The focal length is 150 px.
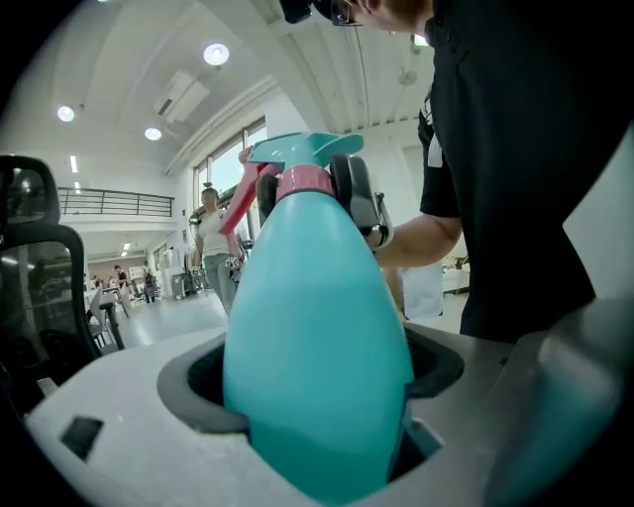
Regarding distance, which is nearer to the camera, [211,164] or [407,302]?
[407,302]

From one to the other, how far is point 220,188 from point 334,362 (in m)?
4.84

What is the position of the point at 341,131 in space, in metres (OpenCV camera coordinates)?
(0.389, -1.987, 2.029)

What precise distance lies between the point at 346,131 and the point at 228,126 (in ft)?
10.75

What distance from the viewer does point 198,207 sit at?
399.1 centimetres

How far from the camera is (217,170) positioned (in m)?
3.62

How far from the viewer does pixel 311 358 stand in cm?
5.3

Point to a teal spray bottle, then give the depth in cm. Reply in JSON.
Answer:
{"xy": [317, 348], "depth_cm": 5.5}

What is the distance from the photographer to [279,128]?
255.6cm

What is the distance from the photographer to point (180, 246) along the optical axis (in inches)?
152.84

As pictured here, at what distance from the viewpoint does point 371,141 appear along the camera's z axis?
2022mm

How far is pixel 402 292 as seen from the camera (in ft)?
5.58

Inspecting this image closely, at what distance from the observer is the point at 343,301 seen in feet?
0.20

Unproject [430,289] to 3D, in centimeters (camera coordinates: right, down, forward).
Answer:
(141.0, 46.3, 157.9)

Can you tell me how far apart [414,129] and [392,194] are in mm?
1253

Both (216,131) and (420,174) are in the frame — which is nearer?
(420,174)

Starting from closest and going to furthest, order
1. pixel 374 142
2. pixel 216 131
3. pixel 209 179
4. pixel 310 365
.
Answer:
pixel 310 365 → pixel 374 142 → pixel 216 131 → pixel 209 179

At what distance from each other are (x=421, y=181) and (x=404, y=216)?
663mm
